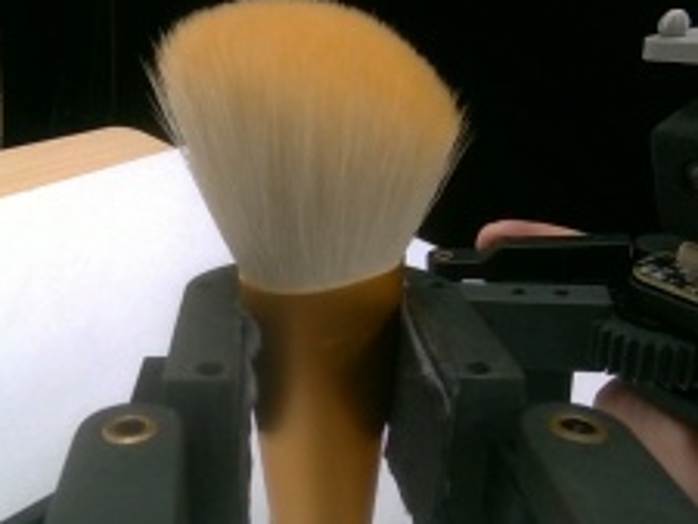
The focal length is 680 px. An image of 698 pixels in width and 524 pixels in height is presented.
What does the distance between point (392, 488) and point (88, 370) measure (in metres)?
0.155

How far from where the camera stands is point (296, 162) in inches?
2.91

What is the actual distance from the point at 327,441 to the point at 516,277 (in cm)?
11.7

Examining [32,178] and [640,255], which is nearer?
[640,255]

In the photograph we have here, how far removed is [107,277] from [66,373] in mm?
89

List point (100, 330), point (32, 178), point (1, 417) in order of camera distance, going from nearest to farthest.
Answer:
point (1, 417) < point (100, 330) < point (32, 178)

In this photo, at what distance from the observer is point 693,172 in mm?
170

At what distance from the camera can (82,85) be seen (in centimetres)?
137.5

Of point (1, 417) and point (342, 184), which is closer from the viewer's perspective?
point (342, 184)

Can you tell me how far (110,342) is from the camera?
0.338 meters

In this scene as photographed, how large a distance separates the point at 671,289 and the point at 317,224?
12.2cm

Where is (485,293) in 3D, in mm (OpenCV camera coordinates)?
(34, 8, 181)

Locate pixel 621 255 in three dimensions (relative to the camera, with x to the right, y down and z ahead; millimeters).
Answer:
(71, -1, 191)

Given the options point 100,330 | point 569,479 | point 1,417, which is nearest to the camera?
point 569,479

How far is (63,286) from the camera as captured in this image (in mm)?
365

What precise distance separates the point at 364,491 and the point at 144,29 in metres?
1.382

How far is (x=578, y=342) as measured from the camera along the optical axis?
0.174m

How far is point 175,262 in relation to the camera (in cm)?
42.4

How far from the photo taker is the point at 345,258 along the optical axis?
7.8 centimetres

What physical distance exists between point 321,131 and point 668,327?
12.8 centimetres

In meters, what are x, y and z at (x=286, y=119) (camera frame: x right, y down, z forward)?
(-0.007, -0.015, 0.072)

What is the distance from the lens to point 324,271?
0.078 m

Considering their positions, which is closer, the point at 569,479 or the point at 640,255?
the point at 569,479
